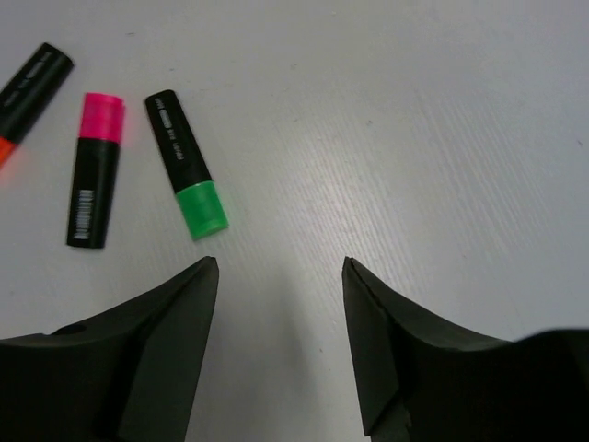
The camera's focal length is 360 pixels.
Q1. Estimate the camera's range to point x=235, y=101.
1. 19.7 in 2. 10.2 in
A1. 2

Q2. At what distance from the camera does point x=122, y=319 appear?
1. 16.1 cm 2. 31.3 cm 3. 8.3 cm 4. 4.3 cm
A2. 3

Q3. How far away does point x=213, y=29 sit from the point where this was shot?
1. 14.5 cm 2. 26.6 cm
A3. 2

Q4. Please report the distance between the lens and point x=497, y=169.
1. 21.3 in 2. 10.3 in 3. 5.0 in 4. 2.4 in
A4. 2

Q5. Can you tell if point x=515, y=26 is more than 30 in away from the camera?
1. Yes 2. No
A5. 2

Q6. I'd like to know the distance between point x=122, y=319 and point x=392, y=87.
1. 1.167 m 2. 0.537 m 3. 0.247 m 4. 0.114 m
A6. 3

